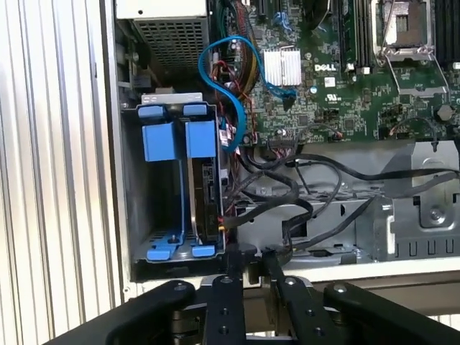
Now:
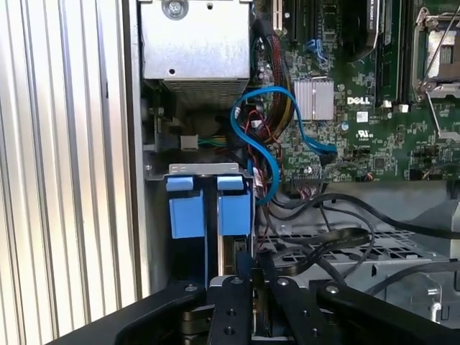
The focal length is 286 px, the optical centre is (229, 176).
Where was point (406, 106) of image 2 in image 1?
[368, 68]
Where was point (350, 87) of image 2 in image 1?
[316, 55]
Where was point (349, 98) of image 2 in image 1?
[316, 66]
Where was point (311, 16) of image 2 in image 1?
out of view
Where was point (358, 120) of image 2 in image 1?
[326, 85]
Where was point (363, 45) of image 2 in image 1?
[318, 8]
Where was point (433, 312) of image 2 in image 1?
[387, 225]
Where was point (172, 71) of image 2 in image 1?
[140, 12]
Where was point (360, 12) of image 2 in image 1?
out of view
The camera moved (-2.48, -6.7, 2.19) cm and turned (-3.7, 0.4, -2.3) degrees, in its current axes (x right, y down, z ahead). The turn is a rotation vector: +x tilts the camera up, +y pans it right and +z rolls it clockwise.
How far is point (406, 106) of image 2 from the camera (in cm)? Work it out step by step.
Match in image 1: (368, 68)
Lens distortion: small
Corrected for the turn = (368, 68) rotated by (3.7, -0.4, 2.3) degrees = (374, 53)
Parallax in y = 53 - 106 = -53 px
Pixels from centre = 53 - 176 = -123 px
Depth = (focal length · move down - pixels from centre · move ahead) / parallax = (286 · (-6.7) - (-123) · 2.19) / (-53) = (-1916.2 - (-269.37)) / (-53) = -1646.83 / (-53) = 31.1 cm
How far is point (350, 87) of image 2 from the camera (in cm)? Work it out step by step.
Match in image 1: (316, 55)
Lens distortion: small
Corrected for the turn = (316, 55) rotated by (3.7, -0.4, 2.3) degrees = (322, 37)
Parallax in y = 37 - 87 = -50 px
Pixels from centre = 37 - 176 = -139 px
Depth = (focal length · move down - pixels from centre · move ahead) / parallax = (286 · (-6.7) - (-139) · 2.19) / (-50) = (-1916.2 - (-304.41)) / (-50) = -1611.79 / (-50) = 32.2 cm
